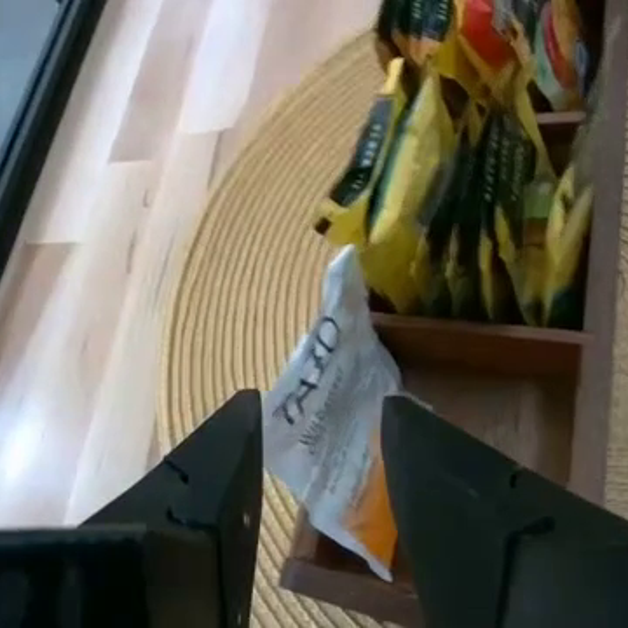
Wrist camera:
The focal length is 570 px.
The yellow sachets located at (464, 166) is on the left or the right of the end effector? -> right
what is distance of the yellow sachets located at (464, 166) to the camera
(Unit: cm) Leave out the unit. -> 15.5
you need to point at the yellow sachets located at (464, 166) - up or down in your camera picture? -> up
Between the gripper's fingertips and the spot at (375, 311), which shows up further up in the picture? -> the spot at (375, 311)
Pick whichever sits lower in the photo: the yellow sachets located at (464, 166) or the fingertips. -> the fingertips
